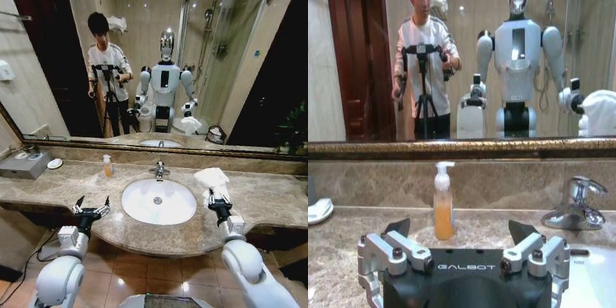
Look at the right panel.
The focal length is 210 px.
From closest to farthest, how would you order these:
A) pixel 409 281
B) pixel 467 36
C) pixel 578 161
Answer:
pixel 409 281, pixel 578 161, pixel 467 36

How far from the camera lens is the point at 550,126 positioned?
2748 millimetres

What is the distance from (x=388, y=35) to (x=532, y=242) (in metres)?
2.06

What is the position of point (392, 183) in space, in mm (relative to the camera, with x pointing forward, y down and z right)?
(668, 71, -228)

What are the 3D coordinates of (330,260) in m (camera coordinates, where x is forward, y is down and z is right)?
(0.491, 0.197, -0.325)

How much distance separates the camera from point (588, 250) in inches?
21.77

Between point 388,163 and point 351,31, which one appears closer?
point 388,163

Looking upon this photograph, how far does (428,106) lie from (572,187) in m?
1.28

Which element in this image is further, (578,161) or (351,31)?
(351,31)

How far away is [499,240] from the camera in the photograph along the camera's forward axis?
0.55 meters

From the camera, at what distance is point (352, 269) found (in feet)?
1.53

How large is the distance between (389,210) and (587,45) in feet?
8.96

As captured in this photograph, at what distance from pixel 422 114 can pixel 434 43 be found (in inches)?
16.83

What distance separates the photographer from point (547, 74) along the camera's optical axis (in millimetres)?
2606

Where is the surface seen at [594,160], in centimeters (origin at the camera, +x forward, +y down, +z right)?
(62.1, 1.5, 38.2)

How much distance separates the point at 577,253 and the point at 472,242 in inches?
11.00

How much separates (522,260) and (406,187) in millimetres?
581

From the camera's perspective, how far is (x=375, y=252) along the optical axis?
5.36 inches

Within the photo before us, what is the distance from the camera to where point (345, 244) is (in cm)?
53.6

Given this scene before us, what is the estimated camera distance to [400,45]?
1634 millimetres

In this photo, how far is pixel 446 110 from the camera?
1.69 metres

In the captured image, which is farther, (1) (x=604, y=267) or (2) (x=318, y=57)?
(2) (x=318, y=57)

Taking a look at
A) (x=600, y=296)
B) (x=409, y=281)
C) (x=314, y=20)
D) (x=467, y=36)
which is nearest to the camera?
(x=409, y=281)
